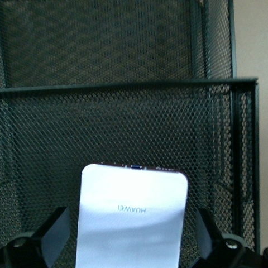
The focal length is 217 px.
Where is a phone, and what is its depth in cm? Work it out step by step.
Position in the image: (130, 218)
Endpoints: (78, 215), (183, 222)
Size in the image = sqrt((183 - 78)^2 + (222 - 215)^2) = 105 px
Physical size: about 7.2 cm
Distance = focal length * physical size / size in the image = 217 * 7.2 / 105 = 14.9 cm
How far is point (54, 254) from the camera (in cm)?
12.5
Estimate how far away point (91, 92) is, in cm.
14.2
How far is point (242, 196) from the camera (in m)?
0.162
